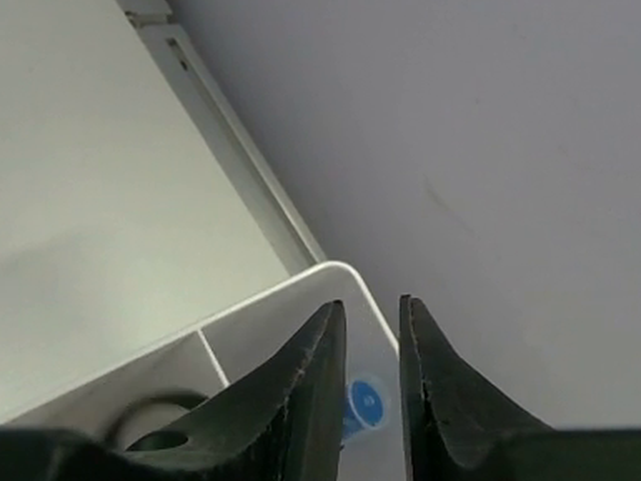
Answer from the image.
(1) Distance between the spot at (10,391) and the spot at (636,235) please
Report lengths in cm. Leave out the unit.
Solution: 29.3
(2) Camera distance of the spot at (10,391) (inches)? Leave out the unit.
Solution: 10.5
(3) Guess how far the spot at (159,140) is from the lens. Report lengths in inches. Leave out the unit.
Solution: 14.6
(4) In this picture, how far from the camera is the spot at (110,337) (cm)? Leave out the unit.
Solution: 30.1
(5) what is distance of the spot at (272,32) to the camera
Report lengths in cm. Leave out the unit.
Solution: 42.3
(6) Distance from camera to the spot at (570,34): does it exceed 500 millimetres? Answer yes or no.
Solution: no
